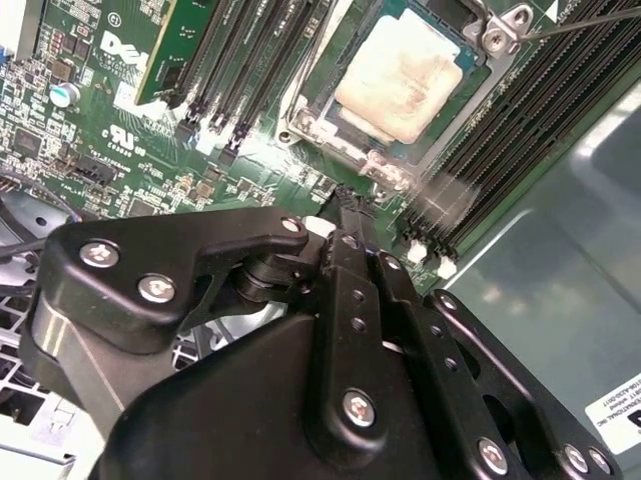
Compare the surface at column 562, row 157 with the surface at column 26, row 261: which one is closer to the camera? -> The closer one is the surface at column 562, row 157.
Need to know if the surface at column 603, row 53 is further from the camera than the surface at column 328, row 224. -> yep
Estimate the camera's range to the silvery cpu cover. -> Close to 18.8 centimetres.
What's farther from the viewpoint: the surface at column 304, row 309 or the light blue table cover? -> I don't see any light blue table cover in this image.
